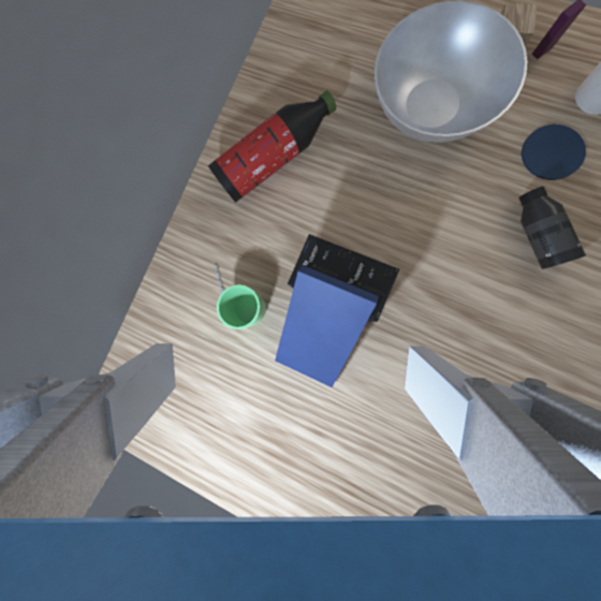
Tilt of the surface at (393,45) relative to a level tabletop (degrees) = 69°
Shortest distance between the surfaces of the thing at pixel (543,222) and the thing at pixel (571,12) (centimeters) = 22 centimeters
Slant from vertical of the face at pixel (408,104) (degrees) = 86°
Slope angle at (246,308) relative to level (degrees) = 0°
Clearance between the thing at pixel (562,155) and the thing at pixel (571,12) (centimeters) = 11 centimeters
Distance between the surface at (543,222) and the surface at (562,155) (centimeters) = 13 centimeters
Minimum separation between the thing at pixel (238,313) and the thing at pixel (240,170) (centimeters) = 14 centimeters
